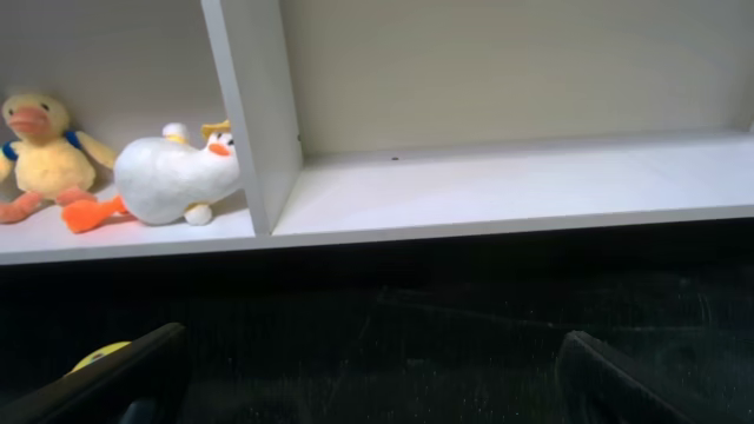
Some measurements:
A person stands in front of the camera, facing it. Which of their hands, right or left, is nearer to the white plush duck at (x=173, y=178)?
right
Suppose the camera were aimed squarely at the yellow plush duck at (x=45, y=154). Which way, left or right, should it pan to center the white plush duck at (x=173, y=178)?
right
Would a sideways shift to the camera's left take the gripper toward or away from the yellow plush duck at (x=45, y=154)?
toward
